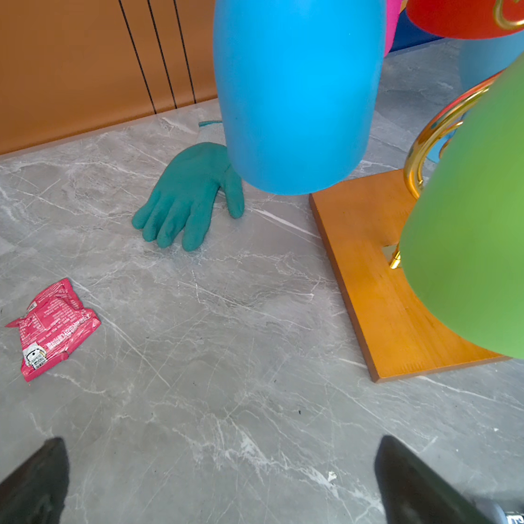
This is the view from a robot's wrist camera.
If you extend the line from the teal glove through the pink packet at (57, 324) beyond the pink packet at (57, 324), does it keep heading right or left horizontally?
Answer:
left
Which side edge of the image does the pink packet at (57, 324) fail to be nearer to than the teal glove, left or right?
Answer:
right
